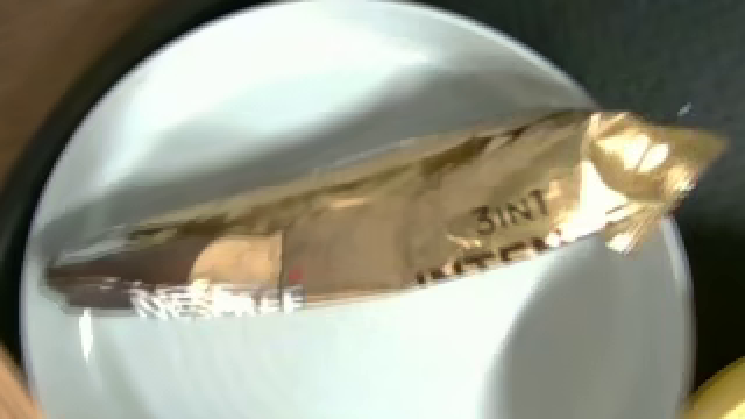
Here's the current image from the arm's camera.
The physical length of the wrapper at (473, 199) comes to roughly 178 mm.
